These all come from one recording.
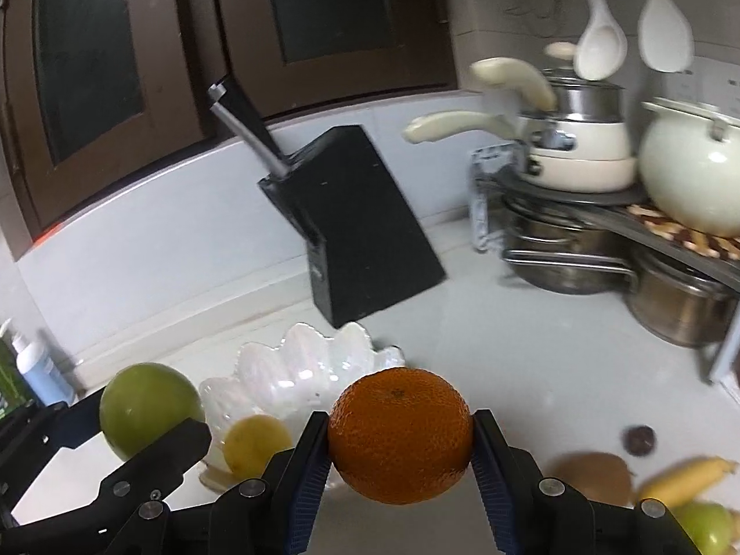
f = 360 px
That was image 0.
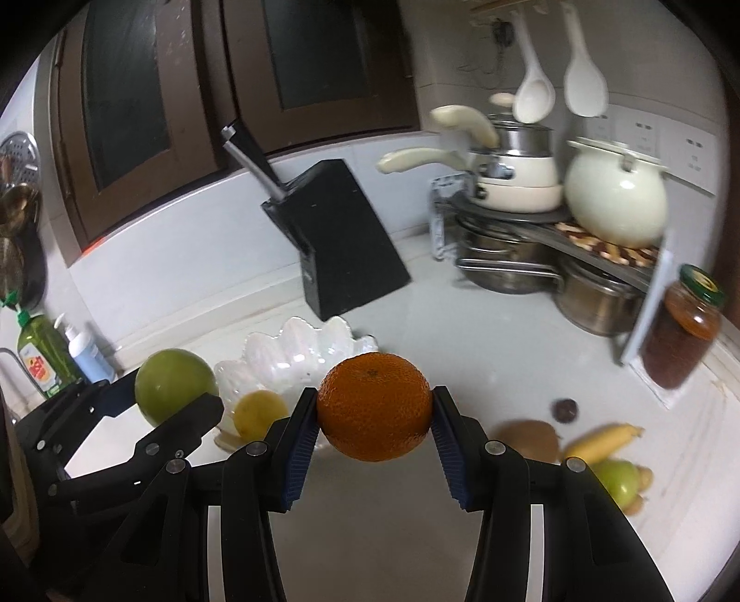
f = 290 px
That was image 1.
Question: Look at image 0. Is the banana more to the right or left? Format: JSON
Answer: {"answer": "right"}

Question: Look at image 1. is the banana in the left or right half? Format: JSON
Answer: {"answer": "right"}

